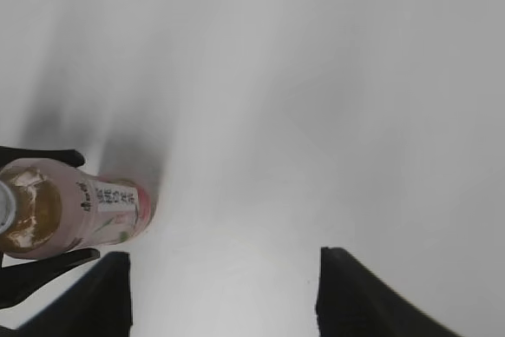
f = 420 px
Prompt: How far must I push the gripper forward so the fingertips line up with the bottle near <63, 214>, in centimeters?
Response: approx. 12.0 centimeters

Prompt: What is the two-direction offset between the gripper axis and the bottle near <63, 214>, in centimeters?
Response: left 9.0 centimeters, down 3.9 centimeters

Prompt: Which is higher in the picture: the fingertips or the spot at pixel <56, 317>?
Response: the fingertips

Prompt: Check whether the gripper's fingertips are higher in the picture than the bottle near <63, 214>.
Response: no

